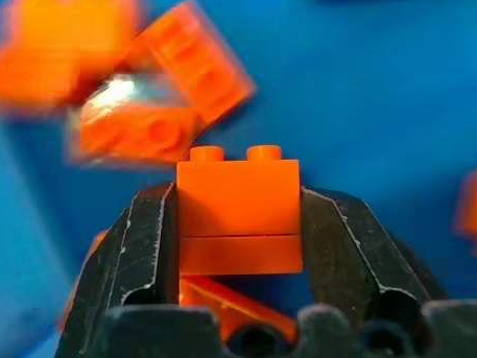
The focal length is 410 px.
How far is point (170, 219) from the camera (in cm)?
9.3
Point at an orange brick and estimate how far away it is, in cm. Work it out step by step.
Pixel: (240, 210)
Endpoints: (238, 161), (239, 274)
Size in the image = sqrt((239 - 238)^2 + (274 - 161)^2) = 113 px
True size: about 2.9 cm
Distance from the camera = focal length * true size / size in the image = 410 * 2.9 / 113 = 10.5 cm
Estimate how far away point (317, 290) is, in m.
0.091
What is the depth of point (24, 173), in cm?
12.5
